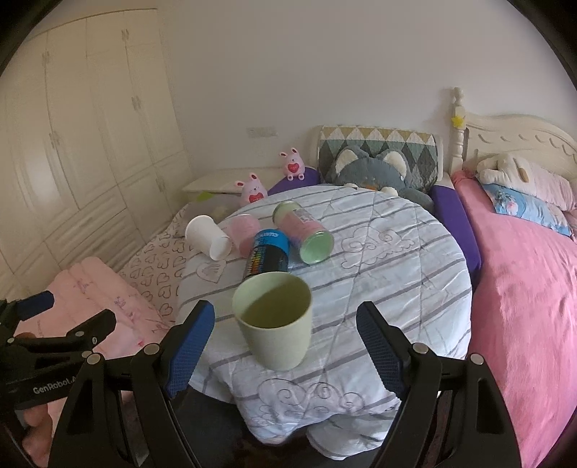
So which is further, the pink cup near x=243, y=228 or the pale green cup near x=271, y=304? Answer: pink cup
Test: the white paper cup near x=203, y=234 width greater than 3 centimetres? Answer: Yep
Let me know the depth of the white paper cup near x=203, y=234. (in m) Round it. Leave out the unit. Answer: 0.41
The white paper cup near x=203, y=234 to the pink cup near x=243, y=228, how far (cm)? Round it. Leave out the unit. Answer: 8
